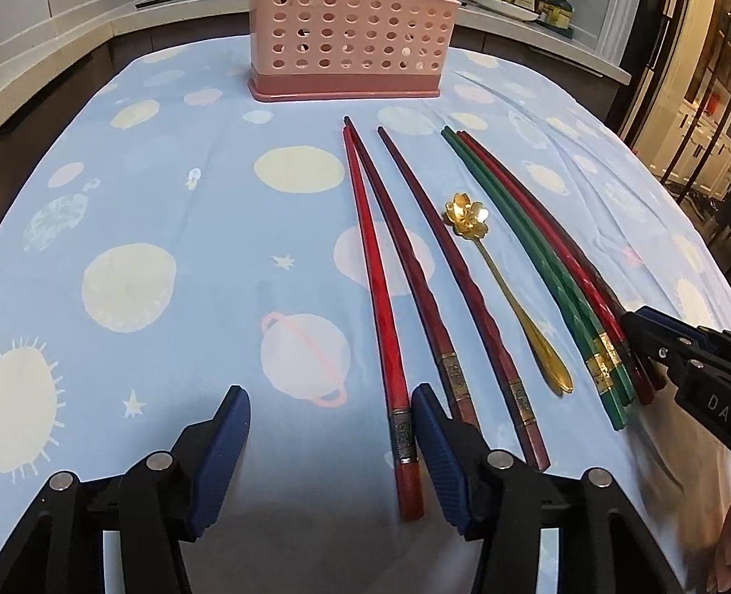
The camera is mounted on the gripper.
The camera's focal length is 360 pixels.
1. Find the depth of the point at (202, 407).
The depth is 114 mm.
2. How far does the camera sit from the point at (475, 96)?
333 mm, roughly.
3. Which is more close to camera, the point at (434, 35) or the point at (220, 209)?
Should be the point at (220, 209).
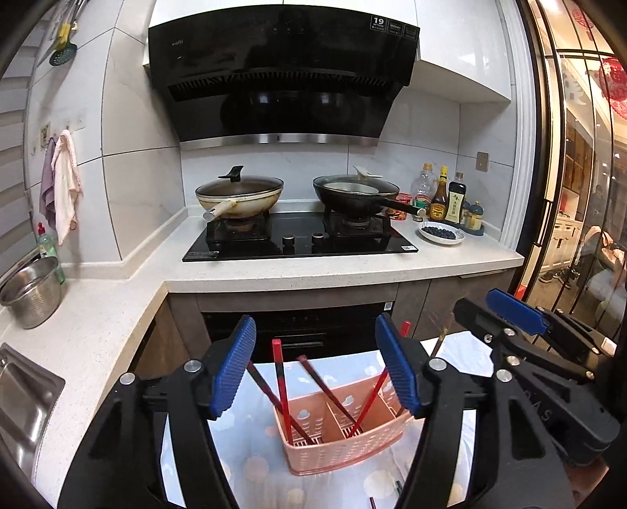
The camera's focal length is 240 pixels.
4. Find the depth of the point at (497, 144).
The depth is 796 mm.
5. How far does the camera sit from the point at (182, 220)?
980 mm, roughly.
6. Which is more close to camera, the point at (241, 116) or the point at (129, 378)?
Should be the point at (129, 378).
